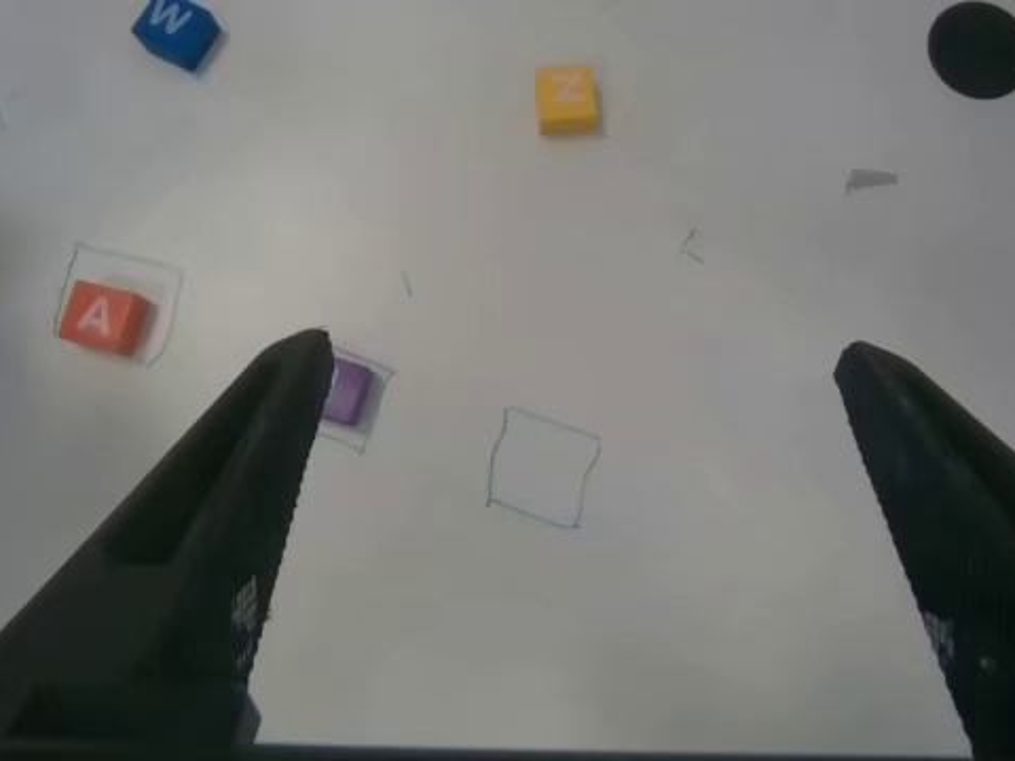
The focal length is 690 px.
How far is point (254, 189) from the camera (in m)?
0.351
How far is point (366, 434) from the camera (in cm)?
33.8
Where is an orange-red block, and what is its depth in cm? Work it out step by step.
Pixel: (104, 309)
Edge pixels: (96, 347), (113, 288)
Size in the image = sqrt((113 - 96)^2 + (347 - 288)^2) = 61 px
Real size: about 2.9 cm
Distance from the camera = focal length * real size / size in the image = 690 * 2.9 / 61 = 32.8 cm
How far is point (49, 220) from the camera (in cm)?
34.5
